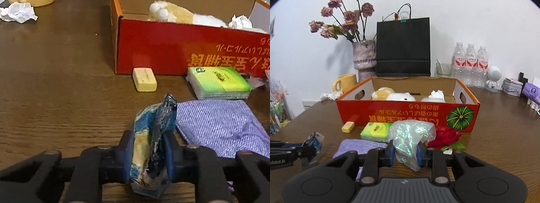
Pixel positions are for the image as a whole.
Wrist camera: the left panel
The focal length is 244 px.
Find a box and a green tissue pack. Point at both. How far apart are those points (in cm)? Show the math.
Box: pixel (183, 50), depth ≈ 28.0 cm
Green tissue pack: pixel (218, 83), depth ≈ 26.4 cm
Difference across the image ≈ 5.3 cm
Depth difference = 28.0 - 26.4 = 1.6 cm
Straight-line distance = sqrt(difference across the image^2 + depth difference^2) = sqrt(5.3^2 + 1.6^2) = 5.5 cm
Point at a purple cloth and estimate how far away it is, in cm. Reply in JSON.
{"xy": [225, 129], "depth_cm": 20.4}
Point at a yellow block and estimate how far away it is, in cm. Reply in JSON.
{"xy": [144, 79], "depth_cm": 26.6}
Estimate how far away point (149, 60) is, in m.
0.282
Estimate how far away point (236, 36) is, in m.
0.281
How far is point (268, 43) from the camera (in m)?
0.296
